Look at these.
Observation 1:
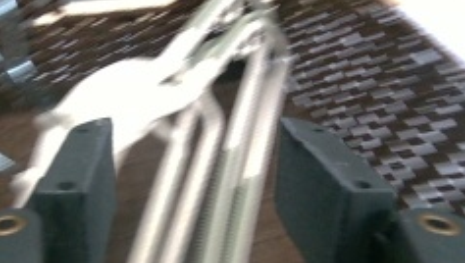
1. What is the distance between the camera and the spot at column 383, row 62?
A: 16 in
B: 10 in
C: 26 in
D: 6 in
B
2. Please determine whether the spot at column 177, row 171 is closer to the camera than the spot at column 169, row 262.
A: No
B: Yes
A
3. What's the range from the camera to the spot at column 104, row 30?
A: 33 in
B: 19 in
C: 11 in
C
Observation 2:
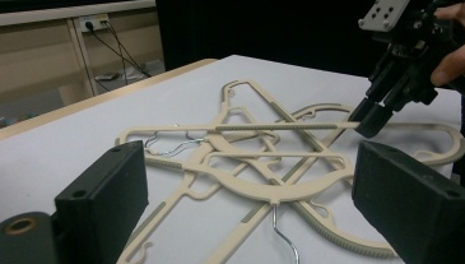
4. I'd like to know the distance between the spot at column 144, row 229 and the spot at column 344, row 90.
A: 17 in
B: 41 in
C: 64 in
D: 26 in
A
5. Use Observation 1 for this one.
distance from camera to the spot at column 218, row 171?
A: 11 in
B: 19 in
A
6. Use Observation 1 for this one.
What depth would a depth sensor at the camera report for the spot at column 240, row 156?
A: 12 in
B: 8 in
A
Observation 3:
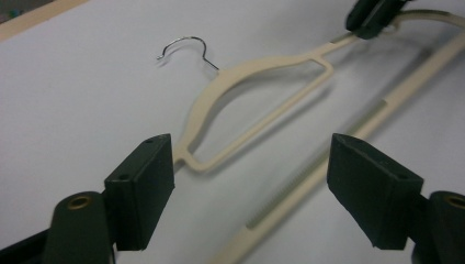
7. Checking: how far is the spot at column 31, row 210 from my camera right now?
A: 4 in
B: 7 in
B
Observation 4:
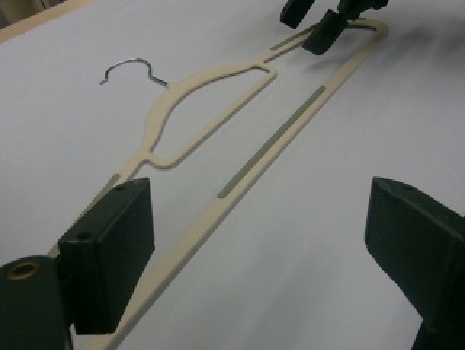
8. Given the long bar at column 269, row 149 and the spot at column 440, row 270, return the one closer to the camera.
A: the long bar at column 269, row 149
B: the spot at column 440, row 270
B
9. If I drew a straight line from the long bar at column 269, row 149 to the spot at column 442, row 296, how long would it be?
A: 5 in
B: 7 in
B
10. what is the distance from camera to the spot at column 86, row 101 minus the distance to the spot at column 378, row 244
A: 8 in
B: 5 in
A
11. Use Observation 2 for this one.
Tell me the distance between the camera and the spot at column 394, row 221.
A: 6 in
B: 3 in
B
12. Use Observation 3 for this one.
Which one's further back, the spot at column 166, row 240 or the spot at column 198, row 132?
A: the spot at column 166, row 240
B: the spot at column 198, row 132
B
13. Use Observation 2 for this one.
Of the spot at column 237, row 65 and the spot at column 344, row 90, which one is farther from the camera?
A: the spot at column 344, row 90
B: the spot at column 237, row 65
B
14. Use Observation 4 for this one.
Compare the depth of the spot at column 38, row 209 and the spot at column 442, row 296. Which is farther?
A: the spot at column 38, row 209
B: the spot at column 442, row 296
A
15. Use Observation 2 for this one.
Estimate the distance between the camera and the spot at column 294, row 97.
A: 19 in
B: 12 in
A
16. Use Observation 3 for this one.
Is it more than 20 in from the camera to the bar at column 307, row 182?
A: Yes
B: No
B
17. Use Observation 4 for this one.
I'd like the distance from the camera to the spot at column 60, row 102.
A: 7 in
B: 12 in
B
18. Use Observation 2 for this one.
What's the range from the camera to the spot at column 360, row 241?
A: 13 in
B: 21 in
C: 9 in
C
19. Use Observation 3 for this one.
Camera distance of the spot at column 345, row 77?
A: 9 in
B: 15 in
A
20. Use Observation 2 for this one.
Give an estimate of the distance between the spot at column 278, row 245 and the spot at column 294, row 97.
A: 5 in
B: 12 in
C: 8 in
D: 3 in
B
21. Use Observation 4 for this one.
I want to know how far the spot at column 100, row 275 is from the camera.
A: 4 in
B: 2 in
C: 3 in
C
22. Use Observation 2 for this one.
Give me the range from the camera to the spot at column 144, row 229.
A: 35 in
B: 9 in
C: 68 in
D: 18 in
B
